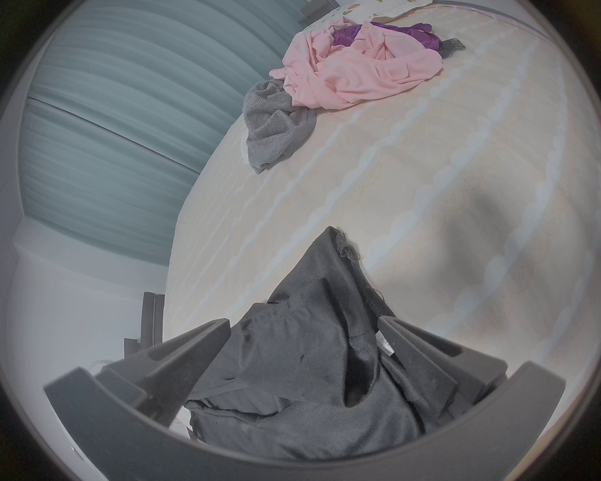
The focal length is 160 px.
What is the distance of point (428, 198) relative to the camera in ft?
0.36

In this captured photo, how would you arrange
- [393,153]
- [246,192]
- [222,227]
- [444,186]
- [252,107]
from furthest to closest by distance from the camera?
1. [222,227]
2. [246,192]
3. [252,107]
4. [393,153]
5. [444,186]

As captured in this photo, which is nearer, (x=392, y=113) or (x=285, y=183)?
(x=392, y=113)

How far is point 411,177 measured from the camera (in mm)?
124

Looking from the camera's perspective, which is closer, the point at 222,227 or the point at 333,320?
the point at 333,320

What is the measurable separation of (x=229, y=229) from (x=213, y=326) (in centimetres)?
29.1

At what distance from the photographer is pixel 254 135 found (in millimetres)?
262

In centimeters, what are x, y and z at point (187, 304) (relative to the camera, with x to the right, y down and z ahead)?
(-35.0, 20.0, 41.9)

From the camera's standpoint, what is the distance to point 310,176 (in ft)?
0.69

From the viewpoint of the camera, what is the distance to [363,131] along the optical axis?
17.2 cm

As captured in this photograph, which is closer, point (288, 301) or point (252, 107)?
point (288, 301)

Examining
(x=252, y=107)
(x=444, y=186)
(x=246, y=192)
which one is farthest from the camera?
(x=246, y=192)

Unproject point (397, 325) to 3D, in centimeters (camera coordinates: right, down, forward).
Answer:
(5.2, 4.5, 7.2)

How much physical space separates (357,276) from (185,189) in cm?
180.1

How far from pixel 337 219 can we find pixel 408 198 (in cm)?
7.1

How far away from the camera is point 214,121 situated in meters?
1.02

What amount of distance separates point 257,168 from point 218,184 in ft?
1.01

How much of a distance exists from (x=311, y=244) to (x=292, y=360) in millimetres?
121

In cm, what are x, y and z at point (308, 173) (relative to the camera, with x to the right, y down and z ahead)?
(1.2, -9.3, 21.5)

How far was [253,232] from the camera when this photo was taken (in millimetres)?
261

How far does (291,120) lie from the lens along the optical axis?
230 millimetres

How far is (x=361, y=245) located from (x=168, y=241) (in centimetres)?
243.1

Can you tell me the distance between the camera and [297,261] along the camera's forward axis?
183 millimetres
